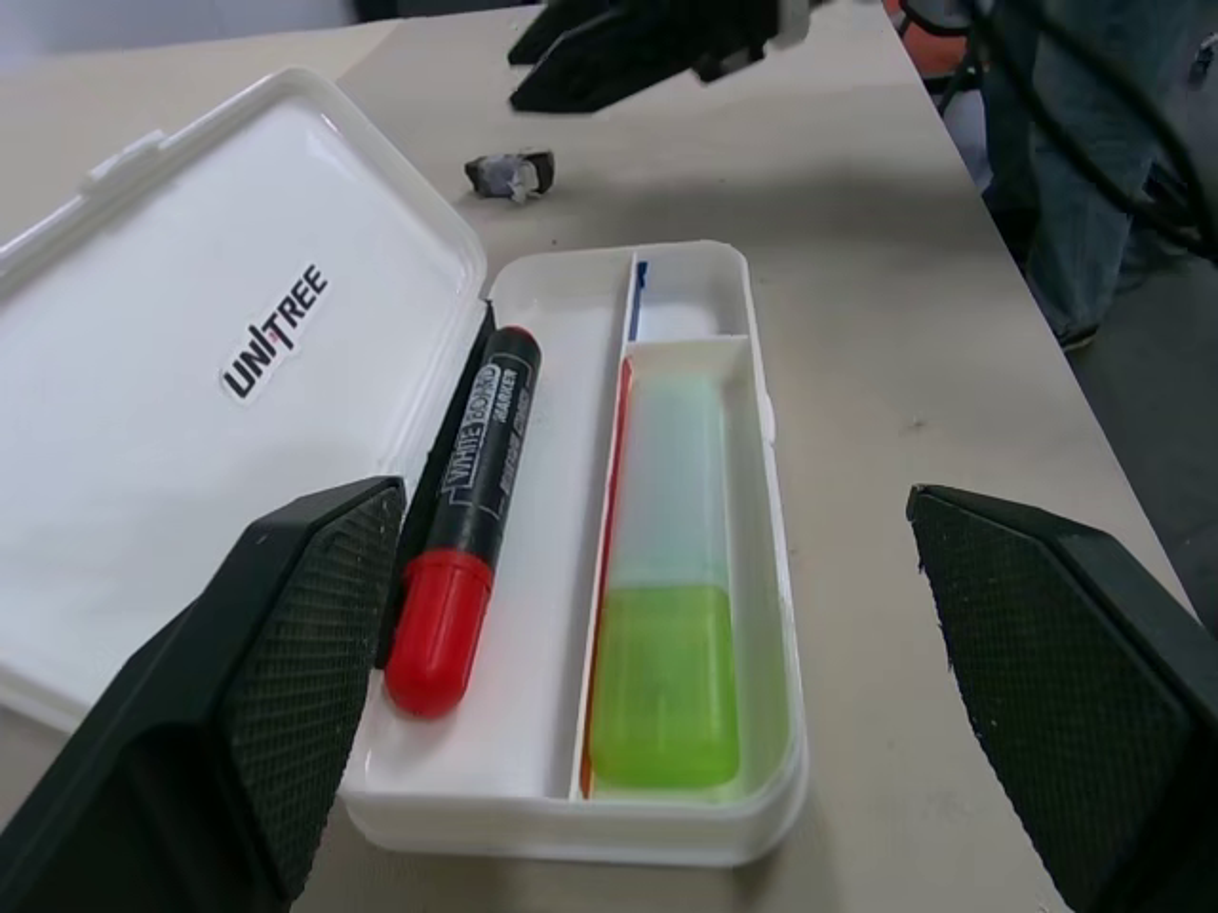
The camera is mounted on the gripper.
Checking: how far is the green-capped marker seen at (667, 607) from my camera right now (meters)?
About 0.149m
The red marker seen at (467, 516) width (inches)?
About 0.6in
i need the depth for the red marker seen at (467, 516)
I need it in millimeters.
About 164mm
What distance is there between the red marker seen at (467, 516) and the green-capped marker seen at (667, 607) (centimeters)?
About 4.8cm
